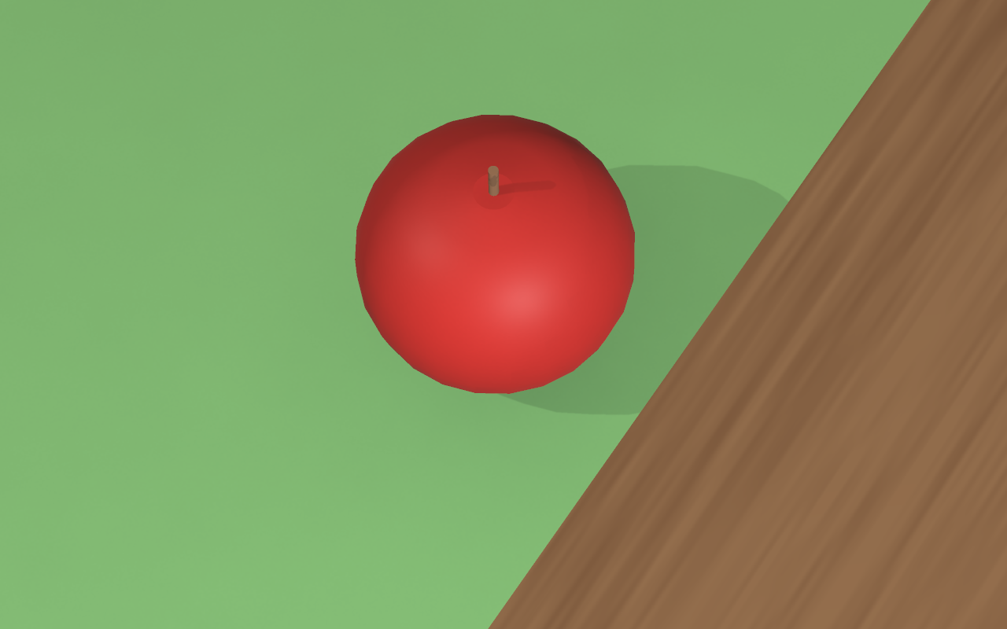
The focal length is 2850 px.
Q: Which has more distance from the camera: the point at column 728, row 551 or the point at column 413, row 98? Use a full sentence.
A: Of the two, the point at column 413, row 98 and the point at column 728, row 551, the farther is the point at column 413, row 98.
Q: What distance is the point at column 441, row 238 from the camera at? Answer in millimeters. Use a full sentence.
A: The point at column 441, row 238 appears at a camera distance of 676 millimetres.
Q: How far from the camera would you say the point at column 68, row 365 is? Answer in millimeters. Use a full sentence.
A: The distance from the camera to the point at column 68, row 365 comes out to 730 millimetres.
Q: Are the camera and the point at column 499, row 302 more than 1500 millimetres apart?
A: No
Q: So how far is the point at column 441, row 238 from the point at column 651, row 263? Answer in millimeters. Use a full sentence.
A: Measured point to point, the point at column 441, row 238 and the point at column 651, row 263 are 84 millimetres apart.
